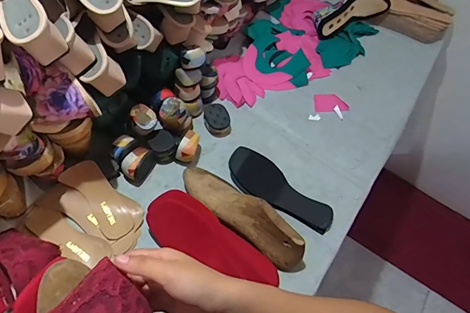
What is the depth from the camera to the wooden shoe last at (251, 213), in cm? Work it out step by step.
Edges: (185, 169), (302, 266)
Actual size across the line of sight ≈ 25.6 cm
Size in the image = sqrt((302 - 185)^2 + (266 - 169)^2) = 152 px
Focal length ≈ 360 px
Depth = focal length * actual size / size in the image = 360 * 25.6 / 152 = 60.6 cm
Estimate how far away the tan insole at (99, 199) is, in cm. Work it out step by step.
Edges: (75, 164), (129, 232)
Actual size across the line of sight ≈ 15.2 cm
Size in the image = sqrt((129 - 75)^2 + (232 - 164)^2) = 87 px
Depth = focal length * actual size / size in the image = 360 * 15.2 / 87 = 62.9 cm
